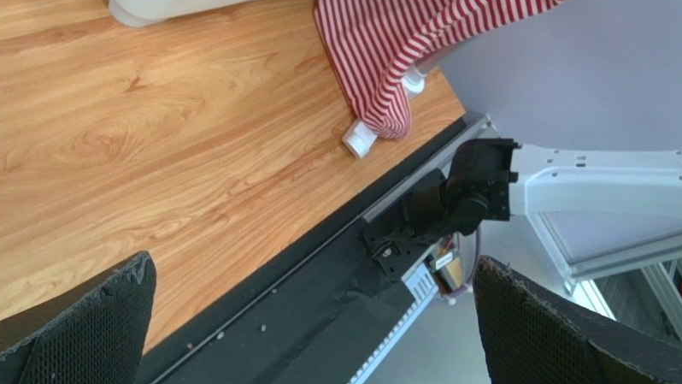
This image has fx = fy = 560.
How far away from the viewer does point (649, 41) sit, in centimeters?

The camera is 74.2 centimeters from point (649, 41).

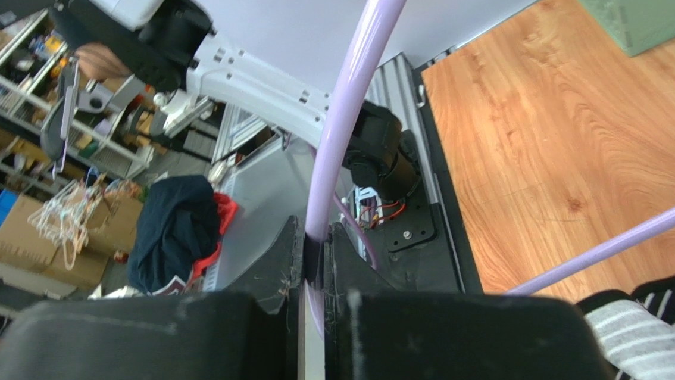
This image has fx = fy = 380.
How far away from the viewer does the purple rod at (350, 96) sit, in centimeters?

The camera is 9.6 centimeters from the purple rod at (350, 96).

